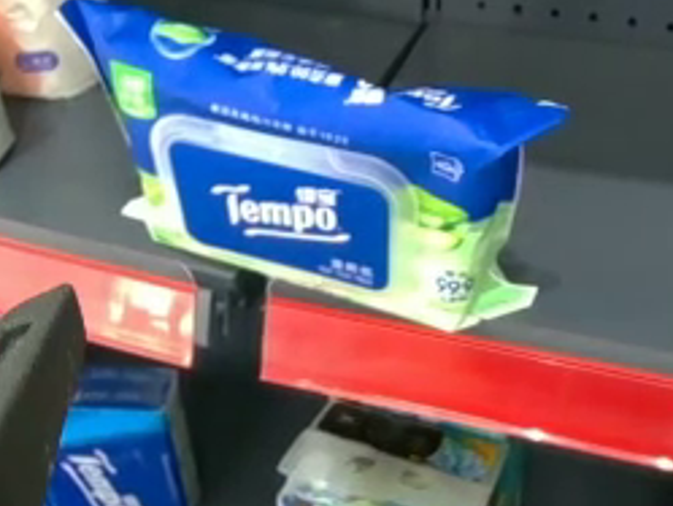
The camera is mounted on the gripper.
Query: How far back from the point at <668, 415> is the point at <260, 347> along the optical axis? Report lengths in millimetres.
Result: 93 mm
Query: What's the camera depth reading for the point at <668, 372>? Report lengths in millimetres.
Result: 364 mm
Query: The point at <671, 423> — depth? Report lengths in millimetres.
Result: 364 mm
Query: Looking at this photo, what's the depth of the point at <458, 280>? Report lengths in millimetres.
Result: 380 mm
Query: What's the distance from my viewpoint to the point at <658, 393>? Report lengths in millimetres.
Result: 364 mm
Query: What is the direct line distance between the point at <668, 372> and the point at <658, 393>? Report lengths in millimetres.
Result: 10 mm
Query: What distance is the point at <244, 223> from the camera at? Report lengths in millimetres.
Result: 415 mm
